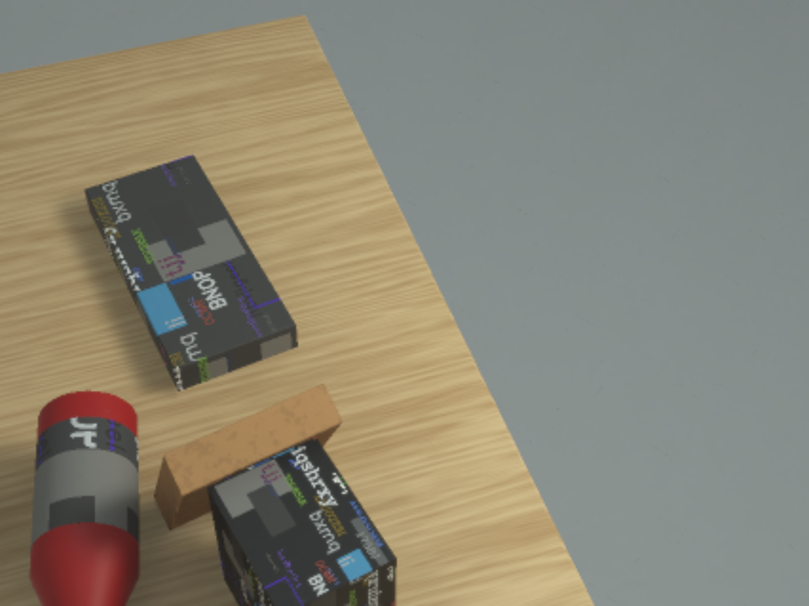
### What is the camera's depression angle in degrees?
48 deg.

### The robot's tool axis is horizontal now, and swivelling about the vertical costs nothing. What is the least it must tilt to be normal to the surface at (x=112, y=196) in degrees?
90 deg.

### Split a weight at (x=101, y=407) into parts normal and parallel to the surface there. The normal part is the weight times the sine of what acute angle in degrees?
64 deg.

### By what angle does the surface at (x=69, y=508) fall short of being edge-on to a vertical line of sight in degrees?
82 deg.

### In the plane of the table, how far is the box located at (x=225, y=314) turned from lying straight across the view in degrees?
63 deg.

